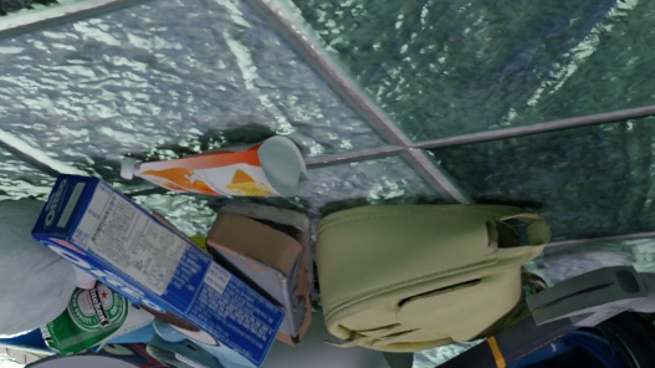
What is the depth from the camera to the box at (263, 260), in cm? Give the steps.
Edges: (219, 208), (308, 328)
Physical size across the view ≈ 12.8 cm
Apparent size = √((308 − 219)² + (328 − 208)²) = 149 px
Focal length ≈ 1140 px
Depth = focal length × physical size ÷ apparent size = 1140 × 12.8 ÷ 149 = 97.9 cm
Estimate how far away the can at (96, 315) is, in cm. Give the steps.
Edges: (46, 345), (137, 305)
Physical size across the view ≈ 8.6 cm
Apparent size = √((137 − 46)² + (345 − 305)²) = 99 px
Depth = focal length × physical size ÷ apparent size = 1140 × 8.6 ÷ 99 = 99.0 cm
